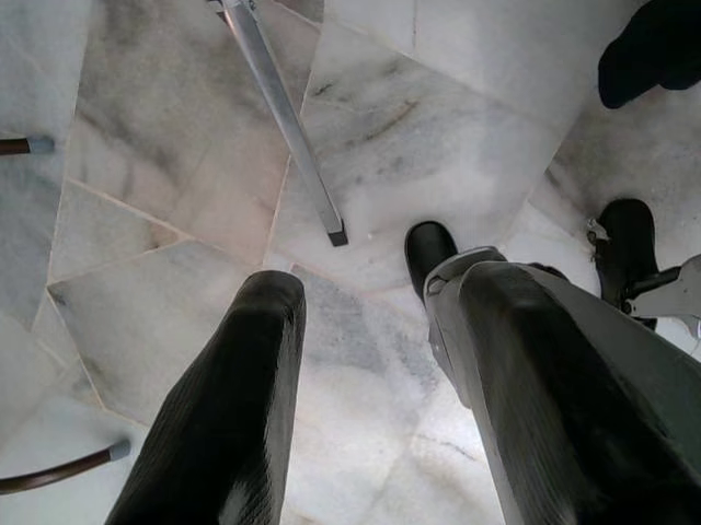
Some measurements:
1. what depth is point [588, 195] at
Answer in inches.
23.4
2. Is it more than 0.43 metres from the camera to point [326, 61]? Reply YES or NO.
YES
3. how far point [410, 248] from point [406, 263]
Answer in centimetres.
2.3
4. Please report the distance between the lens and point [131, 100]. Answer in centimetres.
61.5
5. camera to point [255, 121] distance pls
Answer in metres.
0.608
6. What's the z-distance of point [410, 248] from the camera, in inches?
23.9
